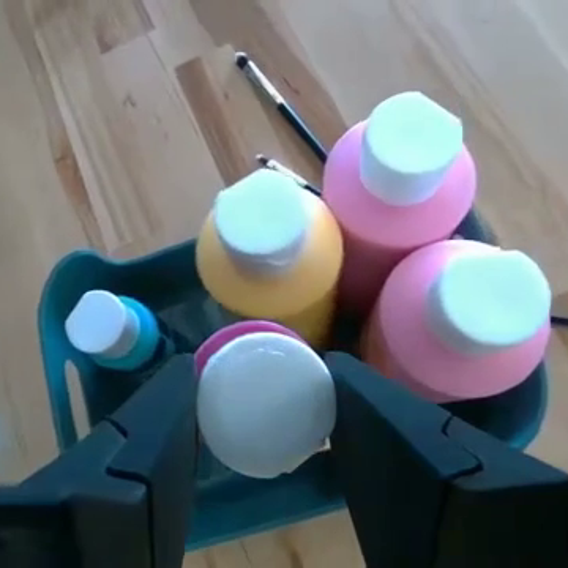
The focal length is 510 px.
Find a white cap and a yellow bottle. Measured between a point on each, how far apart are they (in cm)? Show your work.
White cap: at (411, 147), depth ≈ 14.4 cm
Yellow bottle: at (270, 242), depth ≈ 14.4 cm
Offset in the image plane ≈ 4.8 cm
Depth offset = 14.4 - 14.4 = 0.0 cm
Distance = √(offset in the image plane² + depth offset²) = √(4.8² + 0.0²) = 4.8 cm
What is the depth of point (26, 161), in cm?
36.7
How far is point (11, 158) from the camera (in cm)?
36.9
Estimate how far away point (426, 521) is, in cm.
6.4
